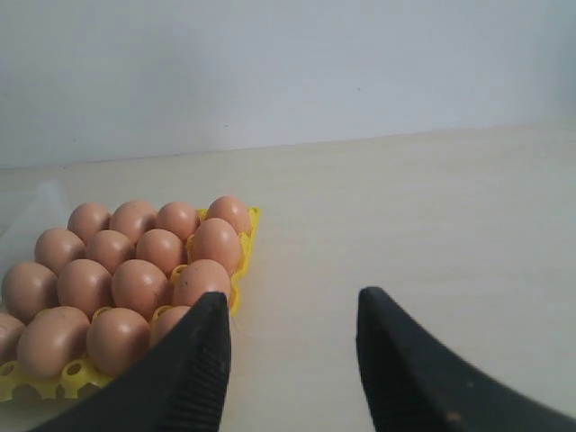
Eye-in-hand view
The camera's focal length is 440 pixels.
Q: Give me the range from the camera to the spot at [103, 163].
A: around 720 mm
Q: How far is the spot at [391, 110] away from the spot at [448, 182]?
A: around 171 mm
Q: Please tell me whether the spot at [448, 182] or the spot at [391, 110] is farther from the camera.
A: the spot at [391, 110]
